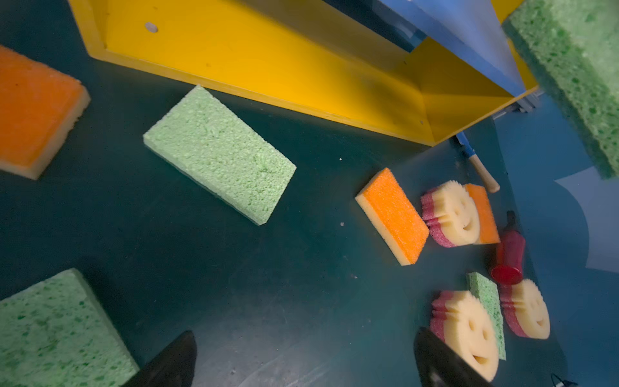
1. Would an arrow drawn from the gripper pointing toward the green sponge at column 201, row 137 aim to the right or left?
left
2. For a person facing the camera, which one is on their right, the orange sponge at column 392, row 214 or the green sponge at column 201, row 137?
the green sponge
3. Is the sign of range_to(the orange sponge at column 392, row 214) minus range_to(the green sponge at column 201, row 137) negative or positive?
positive
